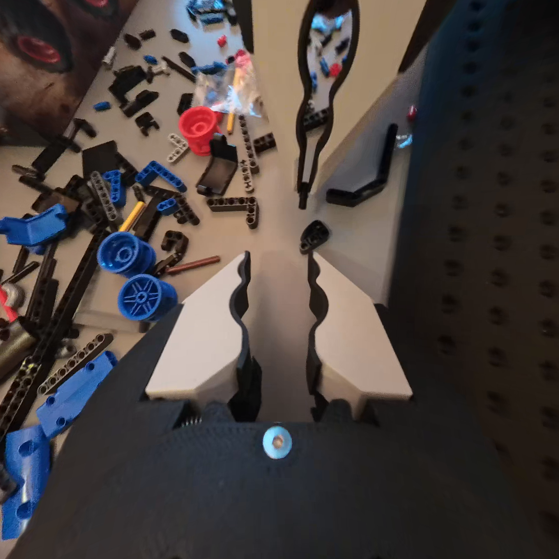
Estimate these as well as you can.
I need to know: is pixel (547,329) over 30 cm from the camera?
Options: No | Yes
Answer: No
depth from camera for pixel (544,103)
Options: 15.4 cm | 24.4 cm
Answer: 15.4 cm
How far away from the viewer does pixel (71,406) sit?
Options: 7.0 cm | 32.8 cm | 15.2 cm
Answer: 15.2 cm
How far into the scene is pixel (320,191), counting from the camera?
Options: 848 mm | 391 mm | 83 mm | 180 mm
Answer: 180 mm
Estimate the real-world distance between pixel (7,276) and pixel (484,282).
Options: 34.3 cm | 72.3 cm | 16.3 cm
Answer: 34.3 cm
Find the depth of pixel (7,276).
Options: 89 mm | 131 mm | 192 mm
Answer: 192 mm
